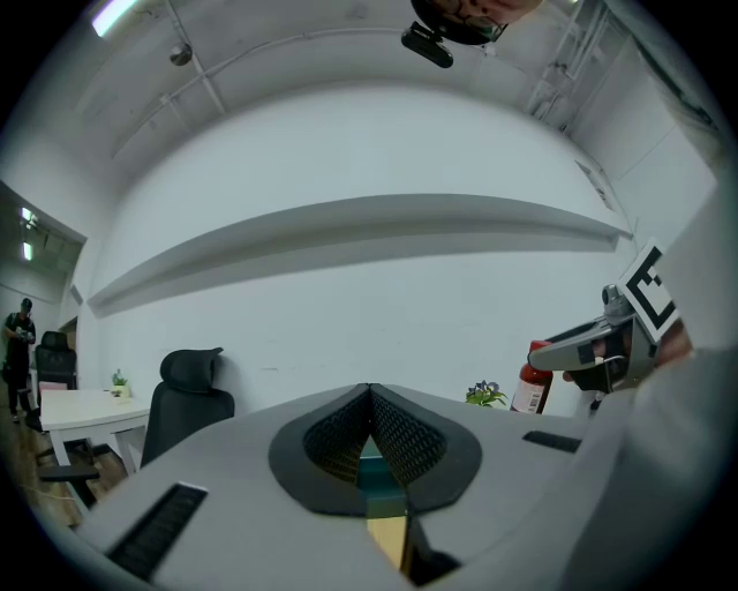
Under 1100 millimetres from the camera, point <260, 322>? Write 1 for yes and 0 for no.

1

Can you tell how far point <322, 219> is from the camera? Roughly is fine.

579 millimetres

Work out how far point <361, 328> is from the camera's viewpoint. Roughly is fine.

576 millimetres

